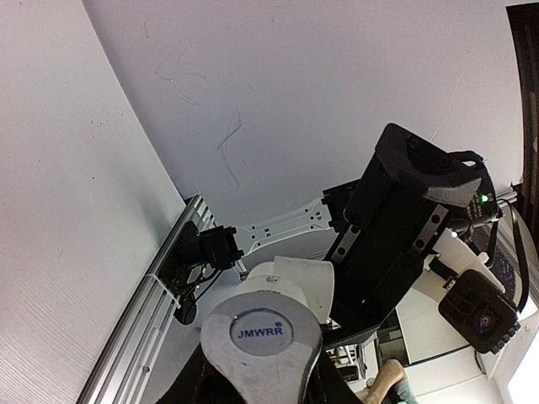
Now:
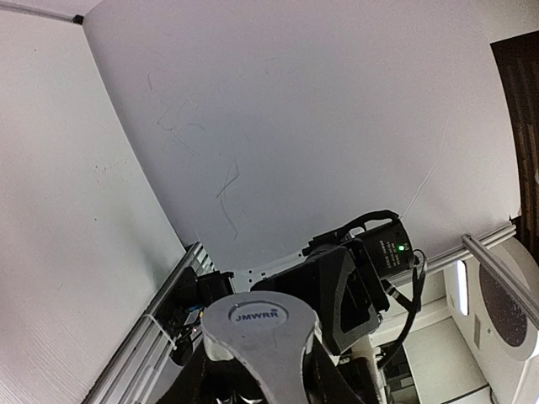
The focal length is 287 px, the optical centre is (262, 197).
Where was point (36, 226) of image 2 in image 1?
[31, 192]
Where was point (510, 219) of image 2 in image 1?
[512, 185]
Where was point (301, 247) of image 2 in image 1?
[307, 200]
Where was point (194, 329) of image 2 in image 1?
[197, 286]
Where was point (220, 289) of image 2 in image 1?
[222, 247]
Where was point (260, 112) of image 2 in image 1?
[265, 60]
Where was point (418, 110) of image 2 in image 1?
[430, 68]
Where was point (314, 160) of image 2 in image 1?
[320, 111]
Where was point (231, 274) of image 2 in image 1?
[233, 230]
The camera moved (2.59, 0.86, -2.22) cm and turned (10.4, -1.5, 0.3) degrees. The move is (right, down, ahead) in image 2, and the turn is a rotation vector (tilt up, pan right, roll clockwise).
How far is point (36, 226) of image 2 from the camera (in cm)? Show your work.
Match in image 1: (31, 192)
Lens distortion: too large to triangulate
Depth by eye ≈ 35.3 cm
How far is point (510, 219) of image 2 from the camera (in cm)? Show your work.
Match in image 1: (512, 185)
Lens distortion: too large to triangulate
Depth by eye ≈ 63.1 cm
